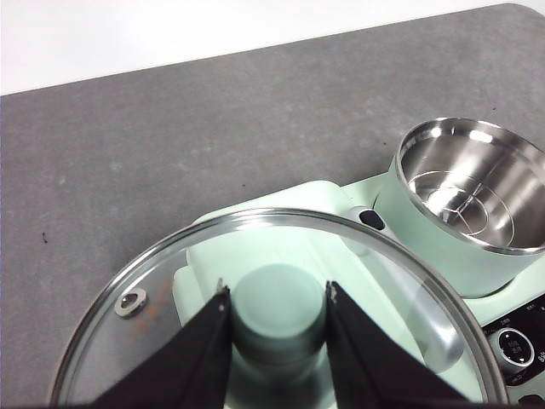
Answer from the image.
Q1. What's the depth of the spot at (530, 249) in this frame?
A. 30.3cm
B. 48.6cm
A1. A.

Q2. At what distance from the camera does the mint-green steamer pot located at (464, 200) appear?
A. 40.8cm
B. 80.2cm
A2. A.

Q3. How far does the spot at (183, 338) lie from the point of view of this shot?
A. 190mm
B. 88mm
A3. B.

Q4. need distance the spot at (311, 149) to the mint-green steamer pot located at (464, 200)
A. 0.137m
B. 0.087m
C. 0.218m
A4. C.

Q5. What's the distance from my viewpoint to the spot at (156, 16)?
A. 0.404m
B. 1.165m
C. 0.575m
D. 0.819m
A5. C.

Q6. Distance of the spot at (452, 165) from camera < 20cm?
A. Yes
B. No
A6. B.

